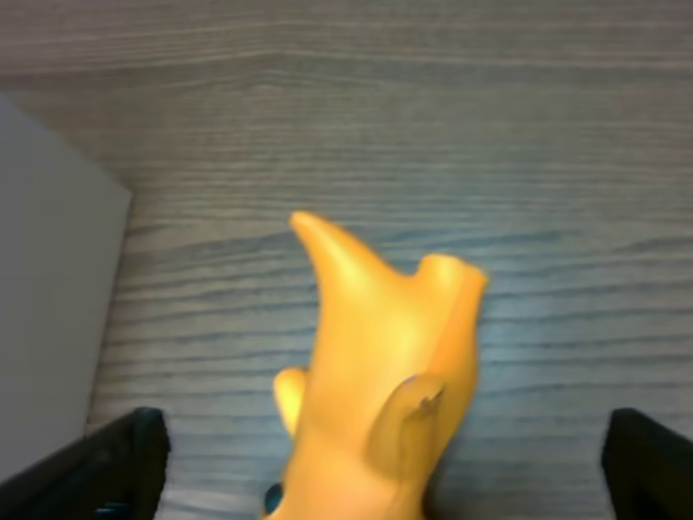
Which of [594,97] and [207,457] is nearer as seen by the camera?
[207,457]

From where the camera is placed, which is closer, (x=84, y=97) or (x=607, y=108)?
(x=607, y=108)

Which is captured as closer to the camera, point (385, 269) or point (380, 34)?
point (385, 269)

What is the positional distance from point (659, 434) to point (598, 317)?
0.143 meters

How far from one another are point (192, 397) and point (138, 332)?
42 mm

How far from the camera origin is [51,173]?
208 millimetres

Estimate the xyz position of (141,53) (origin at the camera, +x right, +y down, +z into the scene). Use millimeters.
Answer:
(-118, -120, 295)

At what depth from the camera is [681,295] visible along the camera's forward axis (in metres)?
0.203

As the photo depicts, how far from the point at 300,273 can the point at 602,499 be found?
156 millimetres

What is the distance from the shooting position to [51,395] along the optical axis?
218mm

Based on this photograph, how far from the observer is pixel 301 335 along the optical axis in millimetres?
227

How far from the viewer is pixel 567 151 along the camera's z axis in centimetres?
23.2

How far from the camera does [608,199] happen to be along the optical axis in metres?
0.221

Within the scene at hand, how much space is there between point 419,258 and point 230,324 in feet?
0.301

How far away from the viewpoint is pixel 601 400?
197 mm

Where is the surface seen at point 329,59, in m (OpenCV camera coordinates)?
(-0.009, -0.109, 0.271)

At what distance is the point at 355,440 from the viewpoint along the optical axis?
0.496ft

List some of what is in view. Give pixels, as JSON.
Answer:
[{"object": "orange toy", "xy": [383, 383]}]
